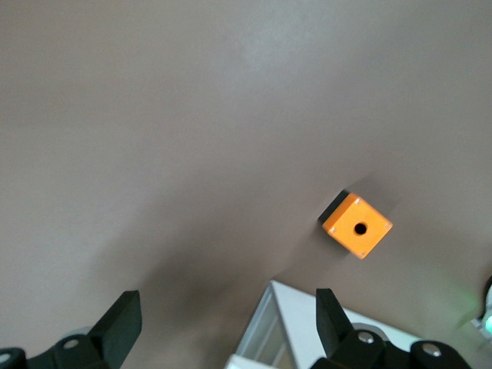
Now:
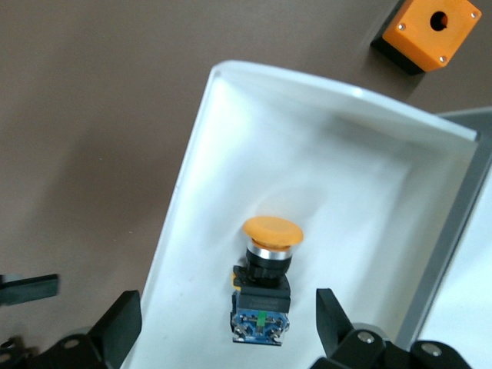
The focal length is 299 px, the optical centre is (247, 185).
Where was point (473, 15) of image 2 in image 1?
[386, 226]
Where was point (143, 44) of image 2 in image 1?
[145, 206]
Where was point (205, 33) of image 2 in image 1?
[193, 202]
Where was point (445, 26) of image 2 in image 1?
[365, 232]
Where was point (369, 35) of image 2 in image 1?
[318, 212]
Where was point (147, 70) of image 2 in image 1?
[147, 224]
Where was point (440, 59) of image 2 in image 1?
[360, 253]
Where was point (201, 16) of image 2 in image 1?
[190, 191]
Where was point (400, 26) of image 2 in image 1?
[333, 229]
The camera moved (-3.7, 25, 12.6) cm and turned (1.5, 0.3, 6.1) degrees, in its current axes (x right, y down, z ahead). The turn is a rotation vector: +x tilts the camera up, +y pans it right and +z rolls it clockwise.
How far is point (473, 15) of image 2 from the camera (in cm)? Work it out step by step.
In image 1: (386, 226)
Lens distortion: small
Without the rotation = (386, 226) rotated by (-1.5, -0.3, -6.1) degrees = (389, 219)
Parallax in y = 219 - 15 = 204 px
Pixels from centre = 219 - 185 = 34 px
Depth = (focal length × move down - pixels from centre × move ahead) / parallax = (299 × 25 - 34 × 12.6) / 204 = (7475 - 428.4) / 204 = 7046.6 / 204 = 34.5 cm
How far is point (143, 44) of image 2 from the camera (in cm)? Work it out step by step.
In image 1: (145, 206)
Lens distortion: small
Without the rotation = (145, 206) rotated by (-1.5, -0.3, -6.1) degrees = (146, 225)
Parallax in y = 225 - 44 = 181 px
Pixels from centre = 225 - 185 = 40 px
Depth = (focal length × move down - pixels from centre × move ahead) / parallax = (299 × 25 - 40 × 12.6) / 181 = (7475 - 504) / 181 = 6971 / 181 = 38.5 cm
